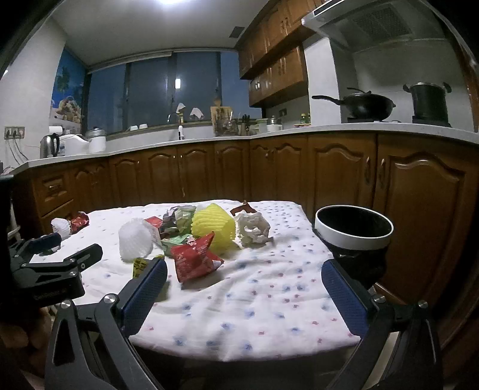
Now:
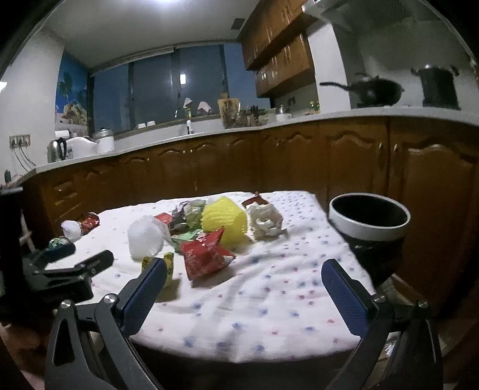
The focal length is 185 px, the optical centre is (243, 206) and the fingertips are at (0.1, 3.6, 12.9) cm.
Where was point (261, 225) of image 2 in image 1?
[248, 233]
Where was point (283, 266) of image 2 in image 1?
[269, 272]
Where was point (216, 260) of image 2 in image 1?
[206, 264]
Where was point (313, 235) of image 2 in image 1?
[299, 244]
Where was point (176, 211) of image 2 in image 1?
[167, 216]
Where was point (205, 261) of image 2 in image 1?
[195, 264]
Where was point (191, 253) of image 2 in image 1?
[181, 256]
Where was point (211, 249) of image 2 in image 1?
[201, 253]
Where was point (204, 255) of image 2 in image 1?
[194, 258]
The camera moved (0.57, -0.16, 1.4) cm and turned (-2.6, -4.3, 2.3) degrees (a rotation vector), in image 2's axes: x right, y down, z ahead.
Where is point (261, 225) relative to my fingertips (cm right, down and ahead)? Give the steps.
In image 1: (248, 233)
Lens distortion: small
Corrected for the turn = (248, 233) rotated by (2.6, 4.3, -2.3) degrees = (263, 224)
Disparity in x = 263 − 261 = 2 px, too small to triangulate
Depth by eye ≈ 33.1 cm
Right of the camera = (x − centre x) × depth / focal length = (261 − 243) × 33.1 / 185 = 3.2 cm
Down from the camera = (y − centre y) × depth / focal length = (225 − 206) × 33.1 / 185 = 3.4 cm
Offset = (right, down, depth) − fingertips = (3.2, 3.4, 33.1) − (0.1, 3.6, 12.9) = (3.1, -0.2, 20.2) cm
Between the fingers? no
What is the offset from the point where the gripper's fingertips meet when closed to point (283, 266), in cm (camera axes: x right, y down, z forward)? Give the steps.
In image 1: (269, 272)
Lens distortion: small
Corrected for the turn = (269, 272) rotated by (2.6, 4.3, -2.3) degrees = (285, 262)
Disparity in y = 262 − 266 = -4 px, too small to triangulate
Depth by eye ≈ 26.0 cm
Right of the camera ≈ 6.0 cm
Down from the camera ≈ 9.0 cm
Offset = (right, down, depth) − fingertips = (6.0, 9.0, 26.0) − (0.1, 3.6, 12.9) = (5.9, 5.4, 13.1) cm
Between the fingers? no
